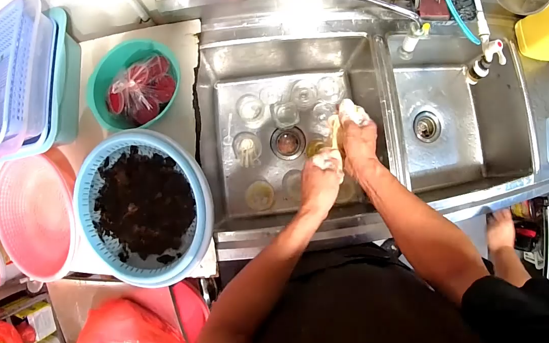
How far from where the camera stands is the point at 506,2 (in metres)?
0.488

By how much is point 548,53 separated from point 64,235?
1.517 meters

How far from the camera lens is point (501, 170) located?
0.891m

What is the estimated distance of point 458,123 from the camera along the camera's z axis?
1003mm

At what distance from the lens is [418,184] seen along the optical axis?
3.224ft

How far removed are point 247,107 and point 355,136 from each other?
21.44 inches

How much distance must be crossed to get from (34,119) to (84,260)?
323 mm

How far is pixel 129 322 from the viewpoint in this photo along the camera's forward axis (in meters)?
0.672

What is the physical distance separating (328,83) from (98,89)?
696 millimetres

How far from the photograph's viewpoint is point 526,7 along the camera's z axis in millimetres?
463

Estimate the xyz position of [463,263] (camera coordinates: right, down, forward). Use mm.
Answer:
(256, 137, 361)

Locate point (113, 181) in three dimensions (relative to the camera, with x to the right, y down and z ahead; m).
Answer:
(-0.353, 0.031, 0.616)

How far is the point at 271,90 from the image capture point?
991mm

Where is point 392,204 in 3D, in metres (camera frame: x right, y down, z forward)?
(0.182, 0.054, 0.458)

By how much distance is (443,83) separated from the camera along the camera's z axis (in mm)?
1012

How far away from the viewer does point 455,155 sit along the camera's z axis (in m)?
1.010

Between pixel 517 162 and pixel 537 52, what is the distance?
1.218 ft

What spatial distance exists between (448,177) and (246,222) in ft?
2.318
